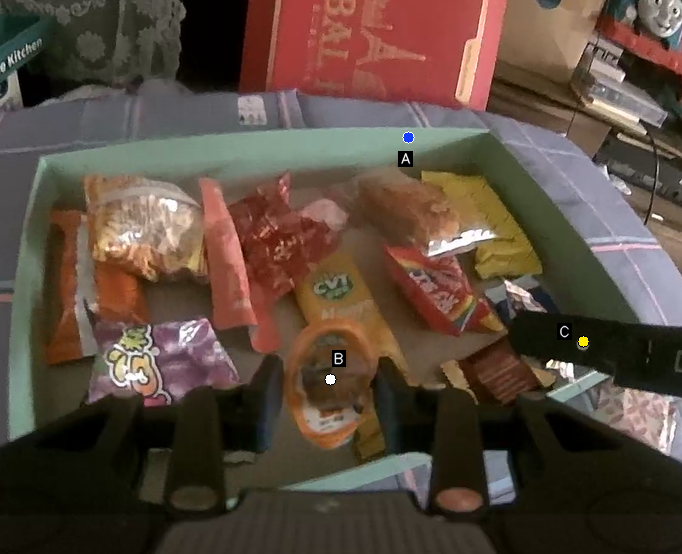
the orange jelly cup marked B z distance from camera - 143 mm
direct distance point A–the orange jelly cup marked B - 271 mm
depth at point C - 145 mm
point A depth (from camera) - 362 mm
